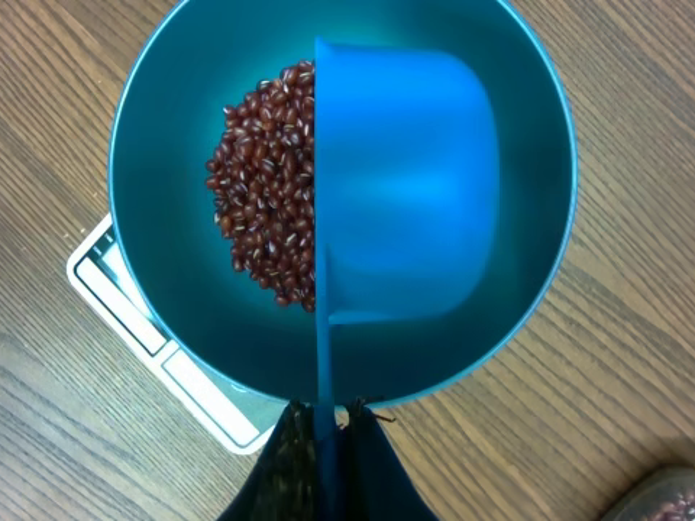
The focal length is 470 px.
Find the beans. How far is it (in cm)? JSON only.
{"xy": [268, 172], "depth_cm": 21.3}
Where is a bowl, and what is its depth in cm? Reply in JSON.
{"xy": [173, 117], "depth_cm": 19.7}
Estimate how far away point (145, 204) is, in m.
0.189
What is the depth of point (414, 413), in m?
0.278
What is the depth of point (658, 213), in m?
0.262
